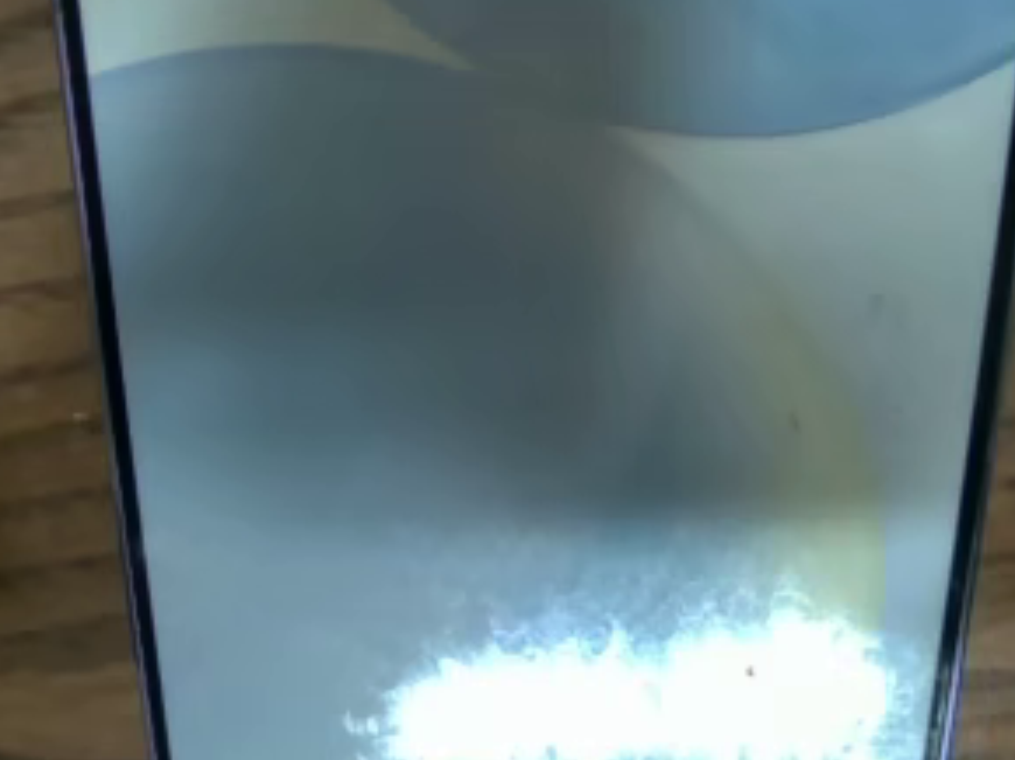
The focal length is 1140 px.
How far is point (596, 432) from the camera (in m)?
0.098
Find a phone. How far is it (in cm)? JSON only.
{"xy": [551, 89], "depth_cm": 8.9}
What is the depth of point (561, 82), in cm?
8.8
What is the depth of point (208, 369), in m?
0.096
